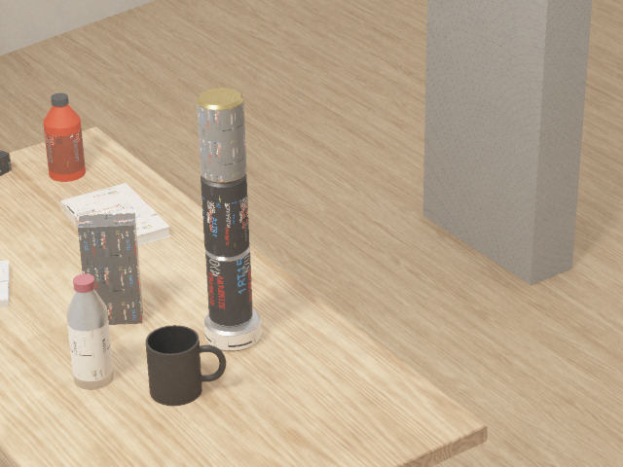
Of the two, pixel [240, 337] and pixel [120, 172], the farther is pixel [120, 172].
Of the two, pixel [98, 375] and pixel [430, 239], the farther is pixel [430, 239].
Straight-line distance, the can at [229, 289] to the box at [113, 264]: 19 cm.
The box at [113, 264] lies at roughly 247 cm from the camera.
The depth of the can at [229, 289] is 241 cm.
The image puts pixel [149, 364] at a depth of 232 cm.
